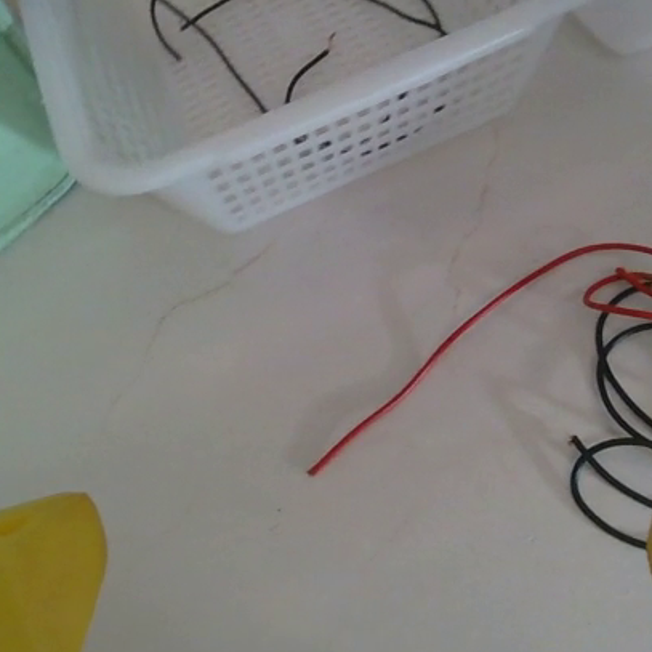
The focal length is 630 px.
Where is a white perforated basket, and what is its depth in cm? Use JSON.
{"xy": [148, 122], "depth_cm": 35.1}
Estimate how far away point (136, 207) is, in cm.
37.8
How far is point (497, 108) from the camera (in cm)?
35.0
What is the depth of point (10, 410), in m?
0.327
